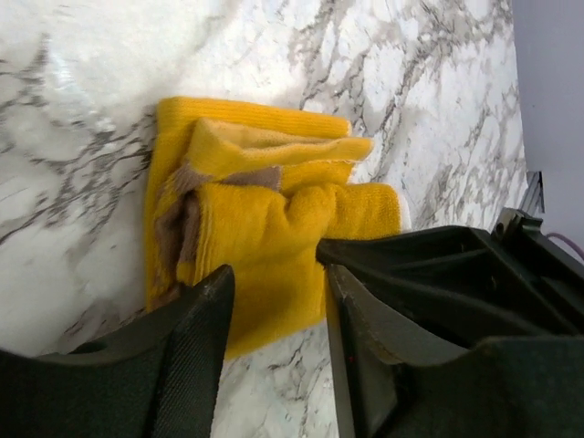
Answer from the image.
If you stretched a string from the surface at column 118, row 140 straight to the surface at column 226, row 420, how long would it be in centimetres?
13.9
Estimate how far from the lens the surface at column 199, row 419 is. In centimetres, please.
10.3
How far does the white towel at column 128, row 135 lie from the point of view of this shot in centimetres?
white towel not visible
